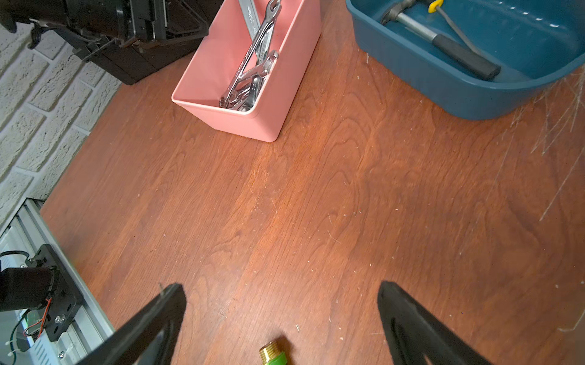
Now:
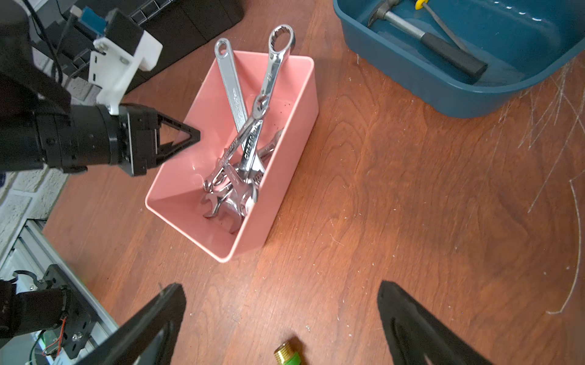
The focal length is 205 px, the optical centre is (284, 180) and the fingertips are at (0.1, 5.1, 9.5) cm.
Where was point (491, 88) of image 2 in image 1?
[506, 85]
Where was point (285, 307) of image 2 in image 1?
[275, 303]
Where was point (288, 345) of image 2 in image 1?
[274, 344]
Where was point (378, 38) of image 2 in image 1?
[389, 33]
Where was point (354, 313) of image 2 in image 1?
[348, 315]
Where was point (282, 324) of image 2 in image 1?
[271, 321]
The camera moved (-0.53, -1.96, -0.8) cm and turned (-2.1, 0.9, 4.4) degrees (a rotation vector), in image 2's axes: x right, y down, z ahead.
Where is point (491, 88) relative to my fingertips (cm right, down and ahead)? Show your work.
In image 1: (506, 85)
Lens distortion: small
Corrected for the turn = (506, 85) rotated by (2.1, -0.9, -4.4) degrees = (495, 61)
Shift in y = 61 - 88 = -27 px
Pixels from centre = 61 - 180 = -119 px
Depth = (focal length · move down - pixels from centre · move ahead) / shift = (205 · (-1.96) - (-119) · (-0.8)) / (-27) = (-401.8 - 95.2) / (-27) = -497 / (-27) = 18.4 cm
Right of the camera ≈ 18.6 cm
Down from the camera ≈ -7.7 cm
From the fingertips = (right, down, depth) - fingertips = (18.6, -7.7, 18.4) - (0.1, 5.1, 9.5) = (18.5, -12.8, 8.9) cm
Between the fingers? no
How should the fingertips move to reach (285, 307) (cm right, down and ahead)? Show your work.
In image 1: (275, 303)
Lens distortion: small, but non-square pixels can throw off triangulation
Depth ≈ 25.4 cm
Right of the camera ≈ 0.0 cm
Down from the camera ≈ 14.7 cm
From the fingertips = (right, down, depth) - fingertips = (0.0, 14.7, 25.4) - (0.1, 5.1, 9.5) = (-0.1, 9.6, 15.9) cm
Between the fingers? no
